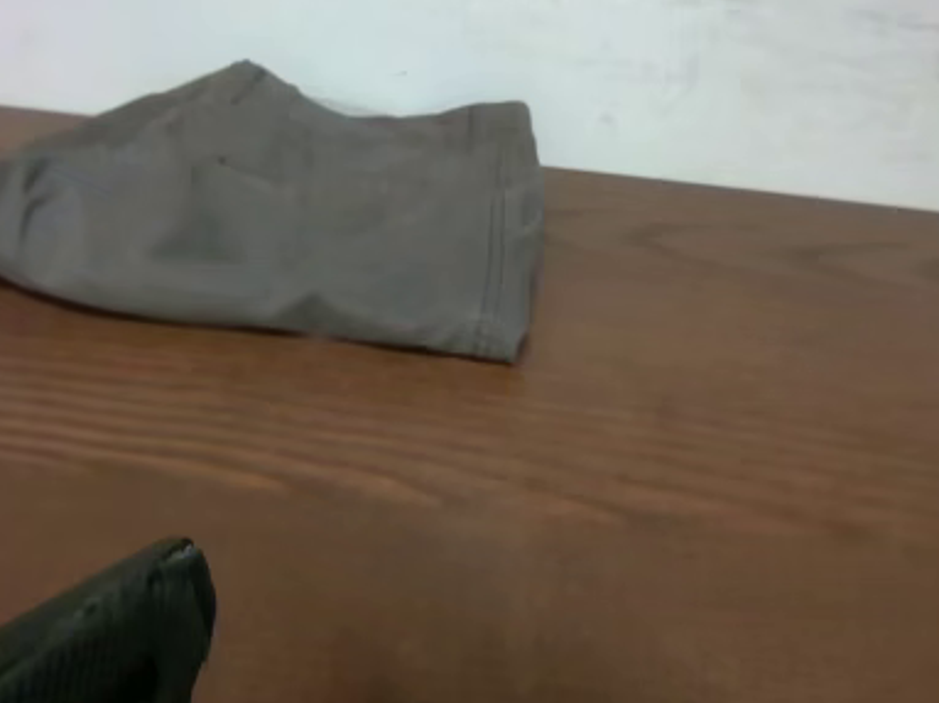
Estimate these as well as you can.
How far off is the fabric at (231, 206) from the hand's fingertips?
Approximately 39.6 cm.

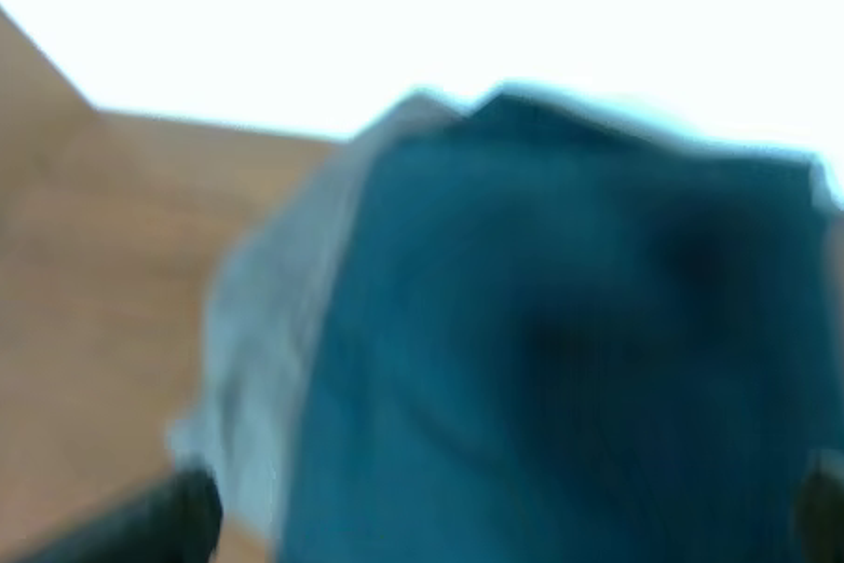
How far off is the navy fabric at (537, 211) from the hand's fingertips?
Approximately 27.7 cm.

